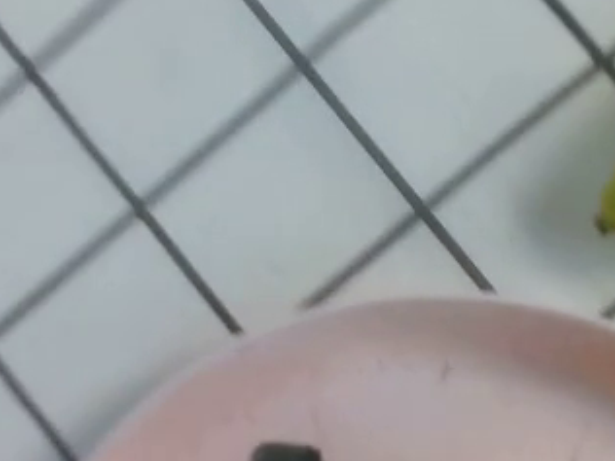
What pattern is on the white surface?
It has a grid of dark grey lines, like tiles.
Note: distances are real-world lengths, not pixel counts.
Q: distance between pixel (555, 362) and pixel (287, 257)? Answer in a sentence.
They're about 0.061 meters apart.
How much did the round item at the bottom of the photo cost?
I can't tell its price from the photo.
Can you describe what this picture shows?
It shows part of a pink plate-like object on a white surface with dark grid lines, with a bit of something yellow-green at the right edge and a small dark shape at the bottom.
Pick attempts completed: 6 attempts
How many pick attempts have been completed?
6 attempts have been completed.
